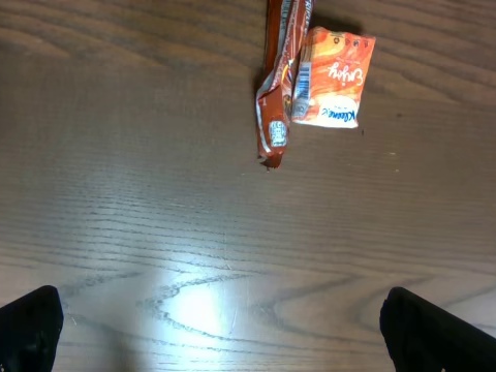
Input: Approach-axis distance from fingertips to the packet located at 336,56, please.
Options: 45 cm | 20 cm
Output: 20 cm
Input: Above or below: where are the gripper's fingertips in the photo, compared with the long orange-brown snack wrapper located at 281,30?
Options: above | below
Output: below
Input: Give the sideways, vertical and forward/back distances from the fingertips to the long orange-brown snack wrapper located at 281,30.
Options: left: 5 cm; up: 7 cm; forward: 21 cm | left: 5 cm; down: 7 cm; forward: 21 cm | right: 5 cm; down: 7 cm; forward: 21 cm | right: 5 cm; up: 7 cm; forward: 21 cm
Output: right: 5 cm; up: 7 cm; forward: 21 cm
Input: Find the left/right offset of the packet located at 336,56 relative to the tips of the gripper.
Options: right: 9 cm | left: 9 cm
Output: right: 9 cm
